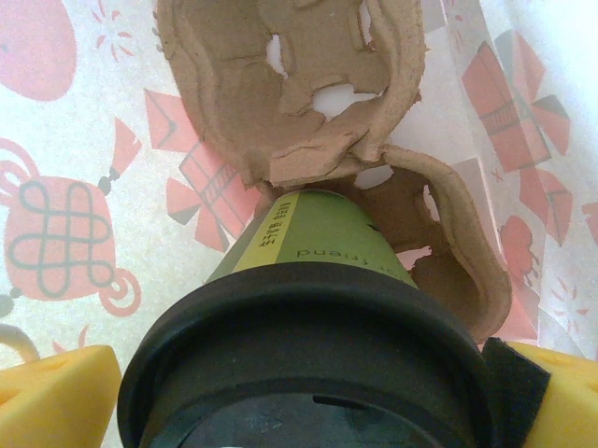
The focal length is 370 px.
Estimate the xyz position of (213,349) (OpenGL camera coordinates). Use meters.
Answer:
(-0.016, -0.024, -0.070)

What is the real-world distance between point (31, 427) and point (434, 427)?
7.1 centimetres

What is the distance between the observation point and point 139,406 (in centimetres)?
8.1

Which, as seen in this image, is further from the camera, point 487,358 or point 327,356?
point 487,358

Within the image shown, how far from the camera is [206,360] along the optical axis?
0.228 feet

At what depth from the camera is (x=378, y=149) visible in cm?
15.1

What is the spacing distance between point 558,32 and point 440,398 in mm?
206

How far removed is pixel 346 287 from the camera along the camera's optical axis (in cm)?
7.1

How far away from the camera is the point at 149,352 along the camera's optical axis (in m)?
0.074

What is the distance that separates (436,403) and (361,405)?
1.4 centimetres

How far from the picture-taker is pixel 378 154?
0.495ft

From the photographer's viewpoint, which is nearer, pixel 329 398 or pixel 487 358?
pixel 329 398

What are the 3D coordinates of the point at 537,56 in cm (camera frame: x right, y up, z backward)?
(12.6, 8.8, -18.9)

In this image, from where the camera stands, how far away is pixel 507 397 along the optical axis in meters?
0.082

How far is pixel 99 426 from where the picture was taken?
8.5cm

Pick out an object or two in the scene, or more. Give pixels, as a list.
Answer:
- coffee cup (318, 243)
- brown pulp cup carrier (318, 92)

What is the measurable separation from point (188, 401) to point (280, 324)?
0.069 ft
